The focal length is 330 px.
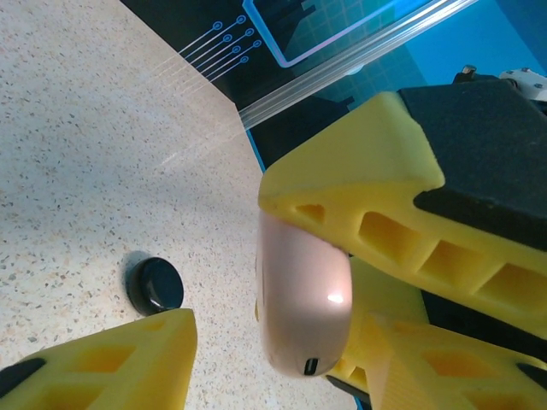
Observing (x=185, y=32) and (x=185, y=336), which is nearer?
(x=185, y=336)

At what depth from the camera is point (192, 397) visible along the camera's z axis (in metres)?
0.258

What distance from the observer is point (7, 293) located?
6.80 inches

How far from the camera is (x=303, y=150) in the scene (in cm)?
7.6

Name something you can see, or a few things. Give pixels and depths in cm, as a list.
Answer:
- lifted pink case (303, 299): 6.8 cm

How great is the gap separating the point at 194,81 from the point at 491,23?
0.629m

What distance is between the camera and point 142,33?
1.580 ft

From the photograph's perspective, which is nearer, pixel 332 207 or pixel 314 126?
pixel 332 207

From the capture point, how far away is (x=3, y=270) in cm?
17.6

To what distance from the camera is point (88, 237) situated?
23.7cm

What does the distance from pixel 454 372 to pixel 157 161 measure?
0.351 metres

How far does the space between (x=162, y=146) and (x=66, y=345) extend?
34.7 centimetres

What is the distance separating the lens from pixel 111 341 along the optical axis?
73 mm

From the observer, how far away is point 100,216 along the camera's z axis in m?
0.255

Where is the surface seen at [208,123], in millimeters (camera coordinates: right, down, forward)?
(-112, -139, 571)

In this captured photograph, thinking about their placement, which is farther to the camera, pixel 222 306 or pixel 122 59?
pixel 122 59

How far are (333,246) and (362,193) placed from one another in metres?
0.016

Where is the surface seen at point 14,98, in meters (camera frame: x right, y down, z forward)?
(-0.182, -0.074, 0.231)
